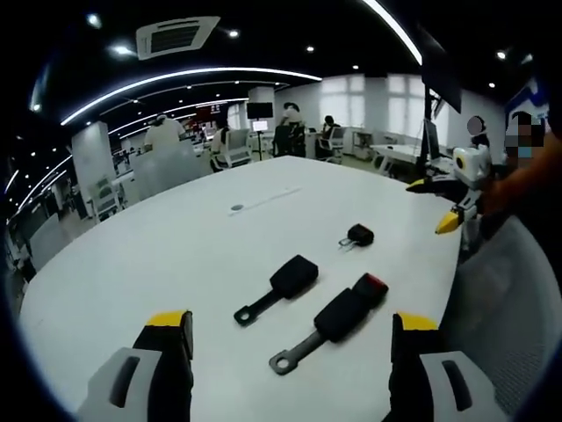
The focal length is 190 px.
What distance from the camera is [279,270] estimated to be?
316 mm

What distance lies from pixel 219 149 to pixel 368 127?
3699mm

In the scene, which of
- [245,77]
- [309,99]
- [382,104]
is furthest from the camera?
[309,99]

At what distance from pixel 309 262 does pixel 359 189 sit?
49.1 cm

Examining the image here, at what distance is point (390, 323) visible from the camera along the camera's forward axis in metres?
0.23

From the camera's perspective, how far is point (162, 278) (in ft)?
1.08

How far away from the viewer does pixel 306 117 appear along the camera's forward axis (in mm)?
5436

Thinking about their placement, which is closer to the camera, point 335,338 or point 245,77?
point 335,338

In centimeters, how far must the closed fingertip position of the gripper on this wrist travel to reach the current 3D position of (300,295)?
19.1

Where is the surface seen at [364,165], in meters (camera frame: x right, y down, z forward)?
(1.667, -1.368, 3.848)

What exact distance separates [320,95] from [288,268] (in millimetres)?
6183

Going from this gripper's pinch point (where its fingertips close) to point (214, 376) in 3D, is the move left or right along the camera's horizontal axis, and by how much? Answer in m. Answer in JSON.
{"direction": "left", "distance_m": 0.106}

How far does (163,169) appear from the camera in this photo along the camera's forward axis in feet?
3.23

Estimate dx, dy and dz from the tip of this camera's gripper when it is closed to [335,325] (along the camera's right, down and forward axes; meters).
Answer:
(0.056, 0.074, 0.103)

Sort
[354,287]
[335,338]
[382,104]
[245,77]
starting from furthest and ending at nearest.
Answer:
[245,77]
[382,104]
[354,287]
[335,338]

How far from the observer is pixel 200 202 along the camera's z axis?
679mm

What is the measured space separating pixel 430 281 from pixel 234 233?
0.47 meters

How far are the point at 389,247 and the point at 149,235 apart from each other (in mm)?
697

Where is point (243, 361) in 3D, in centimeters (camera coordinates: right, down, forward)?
(-6.4, 18.3, 19.8)

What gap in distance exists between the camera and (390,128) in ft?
12.09

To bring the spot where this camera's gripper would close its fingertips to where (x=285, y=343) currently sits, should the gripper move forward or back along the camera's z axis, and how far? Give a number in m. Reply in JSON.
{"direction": "forward", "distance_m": 0.109}

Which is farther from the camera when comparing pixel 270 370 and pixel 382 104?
pixel 382 104

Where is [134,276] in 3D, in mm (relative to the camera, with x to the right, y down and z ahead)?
(-383, 123, 324)

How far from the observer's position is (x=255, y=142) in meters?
4.24

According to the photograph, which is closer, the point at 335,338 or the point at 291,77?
the point at 335,338

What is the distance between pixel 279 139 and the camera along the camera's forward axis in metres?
3.24

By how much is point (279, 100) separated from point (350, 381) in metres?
7.65
